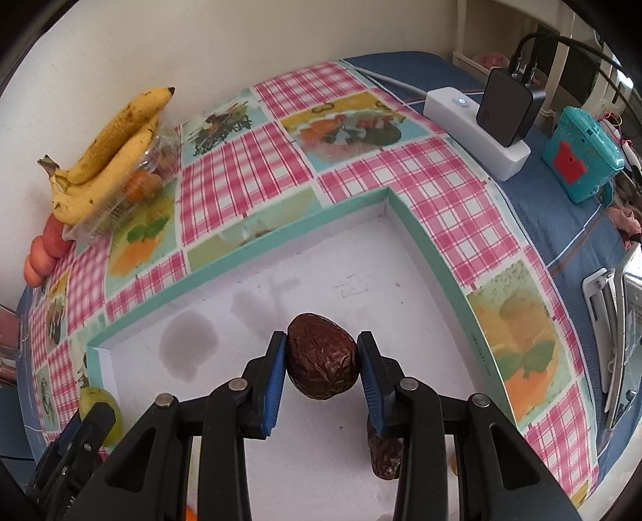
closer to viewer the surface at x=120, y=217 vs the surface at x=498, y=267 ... the surface at x=498, y=267
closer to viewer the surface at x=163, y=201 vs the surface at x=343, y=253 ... the surface at x=343, y=253
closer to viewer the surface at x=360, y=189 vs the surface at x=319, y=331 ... the surface at x=319, y=331
